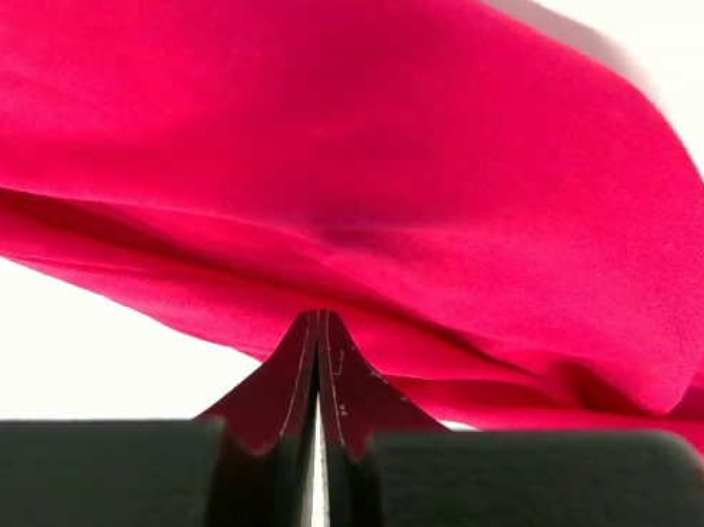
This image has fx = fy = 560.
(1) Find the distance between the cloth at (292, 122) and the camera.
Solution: About 149 millimetres
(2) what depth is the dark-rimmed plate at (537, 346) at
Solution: Not in this picture
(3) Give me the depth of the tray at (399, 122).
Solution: No tray in this image
